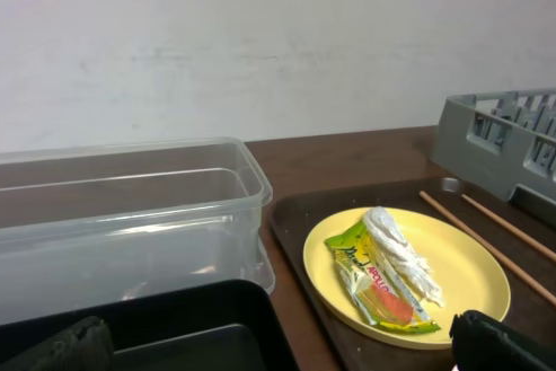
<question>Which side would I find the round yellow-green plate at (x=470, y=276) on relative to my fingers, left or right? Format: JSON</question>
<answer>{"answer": "right"}</answer>
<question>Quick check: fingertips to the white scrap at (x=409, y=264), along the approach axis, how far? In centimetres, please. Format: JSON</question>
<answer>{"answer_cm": 21.2}</answer>
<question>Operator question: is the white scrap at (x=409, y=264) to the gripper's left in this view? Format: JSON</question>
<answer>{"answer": false}</answer>
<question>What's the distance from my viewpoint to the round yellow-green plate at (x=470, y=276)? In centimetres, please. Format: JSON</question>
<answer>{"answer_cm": 35.1}</answer>
